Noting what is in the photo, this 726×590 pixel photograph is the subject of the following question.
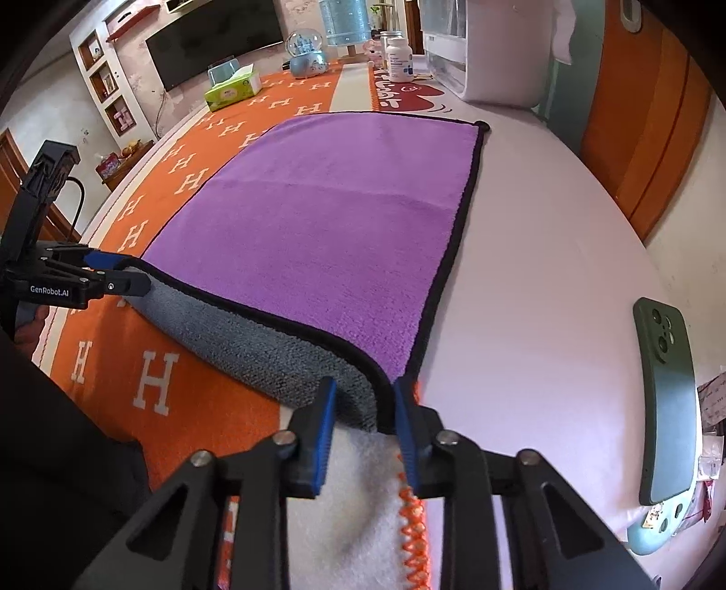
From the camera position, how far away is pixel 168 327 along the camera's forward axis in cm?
16.8

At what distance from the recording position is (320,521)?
0.11 m

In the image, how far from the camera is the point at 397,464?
118 mm

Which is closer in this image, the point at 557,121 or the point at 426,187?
the point at 426,187

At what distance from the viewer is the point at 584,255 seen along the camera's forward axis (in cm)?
16.6

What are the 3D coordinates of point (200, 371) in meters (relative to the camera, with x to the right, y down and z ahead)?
(-0.107, 0.038, 0.156)

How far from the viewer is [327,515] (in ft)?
0.36

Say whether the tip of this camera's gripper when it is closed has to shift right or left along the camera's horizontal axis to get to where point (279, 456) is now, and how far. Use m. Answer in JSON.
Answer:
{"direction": "left", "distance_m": 0.025}

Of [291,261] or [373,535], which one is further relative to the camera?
[291,261]

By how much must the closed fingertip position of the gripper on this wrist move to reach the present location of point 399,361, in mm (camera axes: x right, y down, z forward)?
(17, -11, 10)

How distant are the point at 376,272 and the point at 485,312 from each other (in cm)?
7.1

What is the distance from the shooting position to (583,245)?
17.1 cm

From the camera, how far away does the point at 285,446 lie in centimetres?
7.3

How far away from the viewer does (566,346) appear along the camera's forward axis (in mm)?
136

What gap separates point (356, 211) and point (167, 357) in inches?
7.13

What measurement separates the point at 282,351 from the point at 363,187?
153 mm

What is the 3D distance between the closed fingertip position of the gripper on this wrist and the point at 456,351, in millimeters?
54

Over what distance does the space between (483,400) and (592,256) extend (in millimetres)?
157

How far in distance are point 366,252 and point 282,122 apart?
0.31 m

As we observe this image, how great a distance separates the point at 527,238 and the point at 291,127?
0.32 meters

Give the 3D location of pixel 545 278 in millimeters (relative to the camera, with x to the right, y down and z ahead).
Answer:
(125, -23, 161)

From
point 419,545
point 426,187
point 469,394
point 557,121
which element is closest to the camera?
point 419,545

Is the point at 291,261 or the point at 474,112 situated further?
the point at 474,112

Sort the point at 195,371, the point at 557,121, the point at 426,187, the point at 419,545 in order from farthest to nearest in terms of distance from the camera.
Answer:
the point at 557,121, the point at 426,187, the point at 195,371, the point at 419,545

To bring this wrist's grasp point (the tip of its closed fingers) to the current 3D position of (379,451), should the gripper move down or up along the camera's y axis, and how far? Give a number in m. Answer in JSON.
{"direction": "down", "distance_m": 0.031}

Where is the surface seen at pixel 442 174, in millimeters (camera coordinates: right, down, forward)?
(69, -123, 218)

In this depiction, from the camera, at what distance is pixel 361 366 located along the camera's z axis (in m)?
0.12
